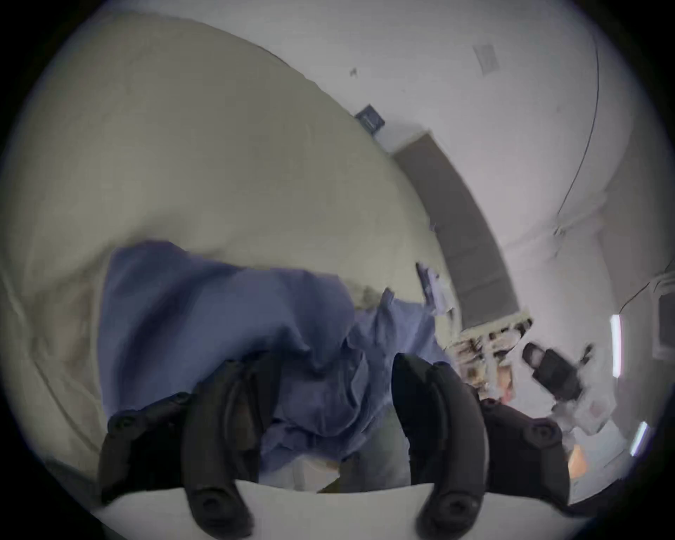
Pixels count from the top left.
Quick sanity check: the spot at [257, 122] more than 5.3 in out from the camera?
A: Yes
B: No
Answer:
A
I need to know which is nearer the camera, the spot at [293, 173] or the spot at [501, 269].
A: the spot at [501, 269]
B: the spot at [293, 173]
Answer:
B
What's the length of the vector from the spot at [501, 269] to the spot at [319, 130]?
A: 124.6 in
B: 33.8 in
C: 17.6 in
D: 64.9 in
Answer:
B
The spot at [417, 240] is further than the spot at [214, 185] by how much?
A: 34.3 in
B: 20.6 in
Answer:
B
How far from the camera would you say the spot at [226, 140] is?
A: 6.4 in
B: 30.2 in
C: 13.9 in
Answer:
A
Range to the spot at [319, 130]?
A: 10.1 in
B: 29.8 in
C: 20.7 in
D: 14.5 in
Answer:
D
